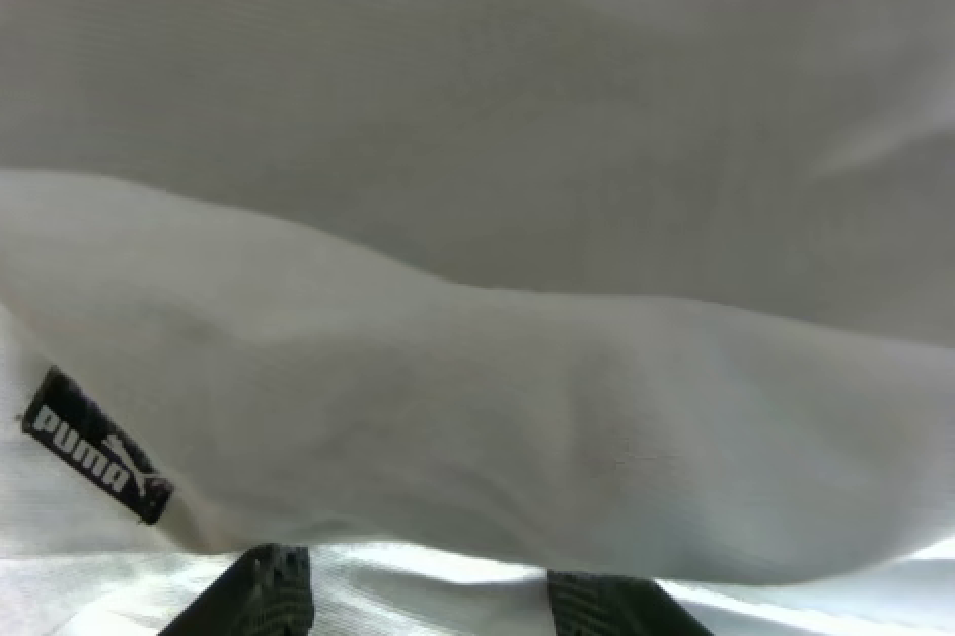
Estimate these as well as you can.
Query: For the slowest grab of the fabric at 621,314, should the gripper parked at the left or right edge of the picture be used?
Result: left
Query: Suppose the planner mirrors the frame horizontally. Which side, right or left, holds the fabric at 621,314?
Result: left
